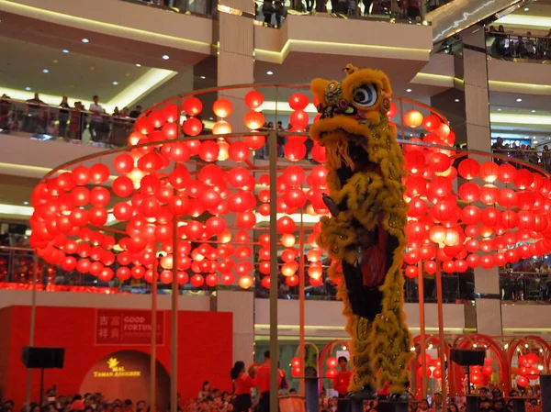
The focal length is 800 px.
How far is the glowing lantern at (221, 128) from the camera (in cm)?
1026.6
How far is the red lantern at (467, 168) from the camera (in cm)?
1004.7
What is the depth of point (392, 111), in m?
8.582
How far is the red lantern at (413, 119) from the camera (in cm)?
1077.3
